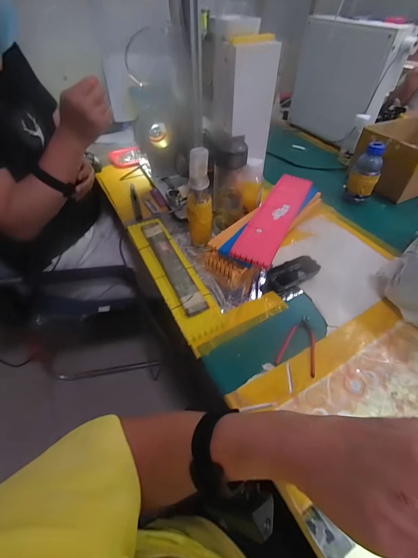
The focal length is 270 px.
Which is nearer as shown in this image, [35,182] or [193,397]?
[35,182]

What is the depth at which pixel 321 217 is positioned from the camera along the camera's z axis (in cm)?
70.9

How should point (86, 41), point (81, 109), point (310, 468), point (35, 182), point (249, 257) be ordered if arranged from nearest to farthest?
point (310, 468), point (249, 257), point (81, 109), point (35, 182), point (86, 41)

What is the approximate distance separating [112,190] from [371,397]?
0.830 metres

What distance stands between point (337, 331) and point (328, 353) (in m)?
0.054

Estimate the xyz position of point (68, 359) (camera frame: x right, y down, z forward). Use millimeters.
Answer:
(-629, 361, 1249)

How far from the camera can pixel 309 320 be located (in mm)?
502

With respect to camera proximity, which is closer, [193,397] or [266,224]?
[266,224]

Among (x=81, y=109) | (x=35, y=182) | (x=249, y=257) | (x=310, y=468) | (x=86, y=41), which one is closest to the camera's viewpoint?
(x=310, y=468)

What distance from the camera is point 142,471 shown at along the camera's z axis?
27.3cm

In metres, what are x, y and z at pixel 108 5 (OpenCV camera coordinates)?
(-0.404, -1.103, 1.102)

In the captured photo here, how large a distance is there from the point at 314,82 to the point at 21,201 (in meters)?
1.077

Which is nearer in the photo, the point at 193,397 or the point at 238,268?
the point at 238,268

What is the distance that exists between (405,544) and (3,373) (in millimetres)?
1781

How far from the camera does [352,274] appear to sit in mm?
588

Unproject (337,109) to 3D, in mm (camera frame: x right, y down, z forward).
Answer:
(476, -623, 976)

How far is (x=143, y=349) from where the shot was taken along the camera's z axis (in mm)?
1305

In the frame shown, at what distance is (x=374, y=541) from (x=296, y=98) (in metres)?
1.366

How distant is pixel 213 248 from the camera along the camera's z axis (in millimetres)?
580

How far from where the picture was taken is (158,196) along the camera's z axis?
0.804m

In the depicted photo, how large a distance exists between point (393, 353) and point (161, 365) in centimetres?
103.0

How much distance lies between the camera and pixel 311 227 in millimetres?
685

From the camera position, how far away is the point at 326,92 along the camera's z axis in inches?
38.77
